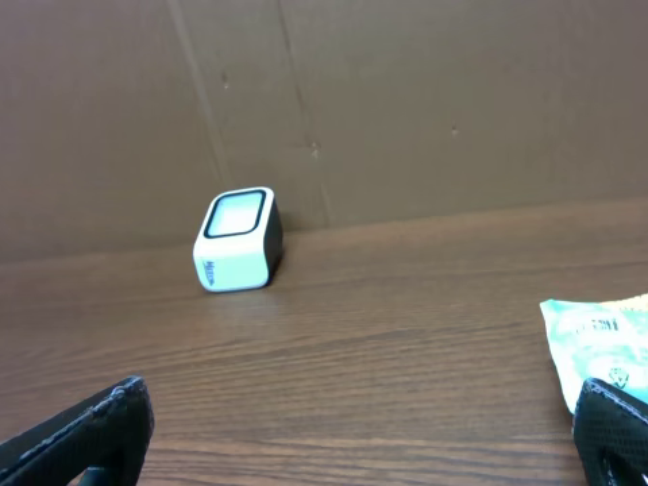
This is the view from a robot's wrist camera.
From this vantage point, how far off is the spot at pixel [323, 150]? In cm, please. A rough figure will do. It's 61cm away.
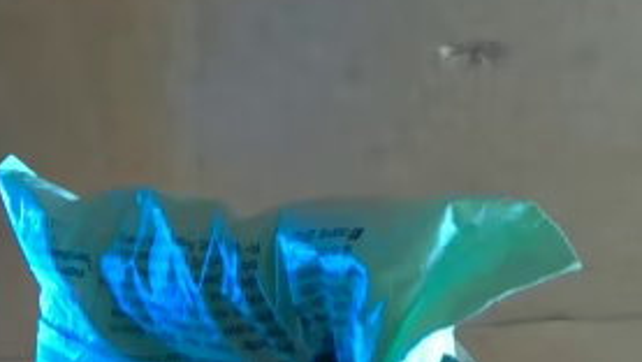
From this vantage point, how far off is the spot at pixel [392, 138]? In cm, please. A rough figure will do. It's 25cm away.
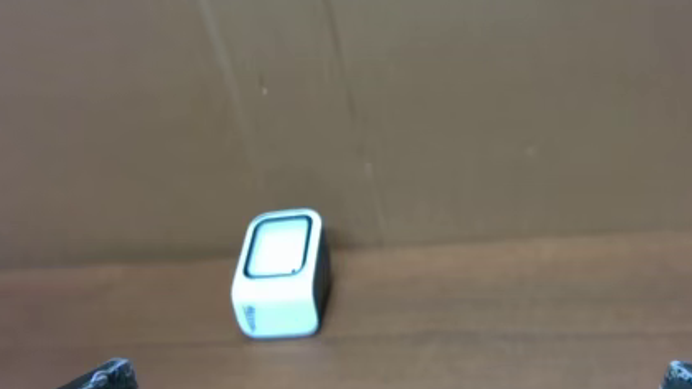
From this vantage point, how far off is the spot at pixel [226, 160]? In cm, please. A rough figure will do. It's 70cm away.
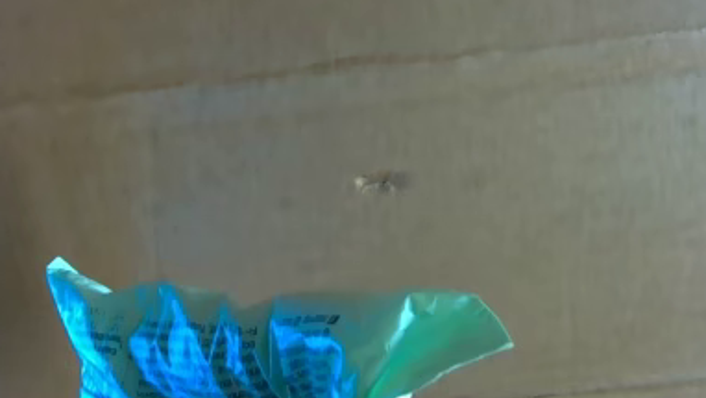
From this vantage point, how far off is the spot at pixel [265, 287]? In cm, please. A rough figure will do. It's 24cm away.
